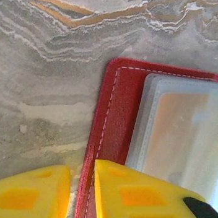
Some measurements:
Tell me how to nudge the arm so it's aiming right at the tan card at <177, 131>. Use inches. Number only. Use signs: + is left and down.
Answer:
-1.7, -0.2
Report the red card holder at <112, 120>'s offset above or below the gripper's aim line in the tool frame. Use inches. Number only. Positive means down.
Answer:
-0.7
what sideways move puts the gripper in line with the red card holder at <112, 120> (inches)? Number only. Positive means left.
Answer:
-0.5
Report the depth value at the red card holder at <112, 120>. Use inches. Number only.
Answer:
3.7
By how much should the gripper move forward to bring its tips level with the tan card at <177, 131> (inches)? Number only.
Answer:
0.8
